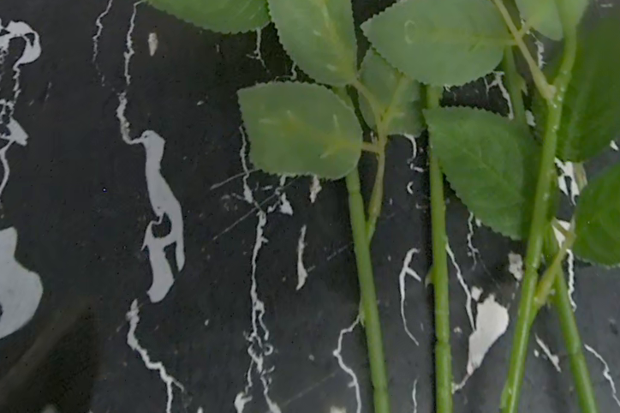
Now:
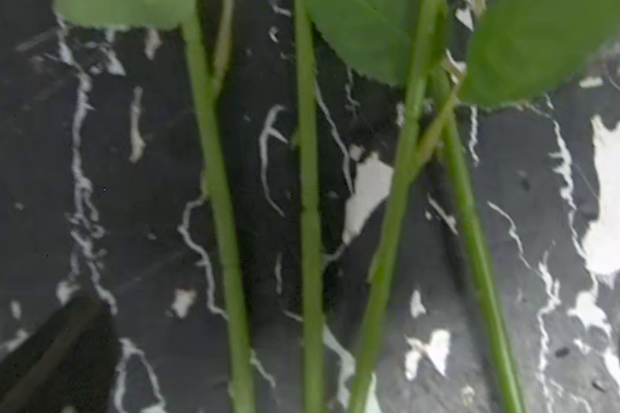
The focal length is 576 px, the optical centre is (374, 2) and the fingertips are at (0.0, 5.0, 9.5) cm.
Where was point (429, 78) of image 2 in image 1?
[544, 235]
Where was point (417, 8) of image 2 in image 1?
[534, 178]
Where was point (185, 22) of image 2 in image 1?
[349, 176]
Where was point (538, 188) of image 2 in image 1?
out of view
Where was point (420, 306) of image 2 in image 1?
out of view
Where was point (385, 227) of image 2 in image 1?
[511, 364]
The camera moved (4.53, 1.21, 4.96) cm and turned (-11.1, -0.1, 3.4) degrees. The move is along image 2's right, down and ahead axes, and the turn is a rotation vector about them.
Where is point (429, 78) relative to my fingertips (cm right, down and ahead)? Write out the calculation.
Same point in image 1: (544, 235)
Lens distortion: small
With the camera's turn undone = (544, 235) rotated by (11.1, 0.1, -3.4) degrees = (545, 104)
Parallax in x = 545 - 429 = 116 px
Pixels from centre = 545 - 374 = 171 px
Depth = (focal length * move right - pixels from centre * move ahead) / parallax = (576 * 4.53 - 171 * 4.96) / 116 = (2609.28 - 848.16) / 116 = 1761.12 / 116 = 15.2 cm
Right of the camera = (x - centre x) * depth / focal length = (429 - 374) * 15.2 / 576 = 1.5 cm
Down from the camera = (y - centre y) * depth / focal length = (78 - 2) * 15.2 / 576 = 2.0 cm
Offset = (right, down, depth) - fingertips = (1.5, 2.0, 15.2) - (0.0, 5.0, 9.5) = (1.5, -3.0, 5.7) cm
Would closing now pinch that exact spot? no
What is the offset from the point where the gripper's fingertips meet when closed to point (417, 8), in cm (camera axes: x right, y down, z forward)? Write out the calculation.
Same point in image 1: (534, 178)
Lens distortion: small
With the camera's turn undone = (534, 178) rotated by (11.1, 0.1, -3.4) degrees = (536, 52)
Parallax in x = 536 - 417 = 119 px
Pixels from centre = 536 - 374 = 162 px
Depth = (focal length * move right - pixels from centre * move ahead) / parallax = (576 * 4.53 - 162 * 4.96) / 119 = (2609.28 - 803.52) / 119 = 1805.76 / 119 = 15.2 cm
Right of the camera = (x - centre x) * depth / focal length = (417 - 374) * 15.2 / 576 = 1.1 cm
Down from the camera = (y - centre y) * depth / focal length = (8 - 2) * 15.2 / 576 = 0.2 cm
Offset = (right, down, depth) - fingertips = (1.1, 0.2, 15.2) - (0.0, 5.0, 9.5) = (1.1, -4.8, 5.7) cm
Would closing now pinch that exact spot? no
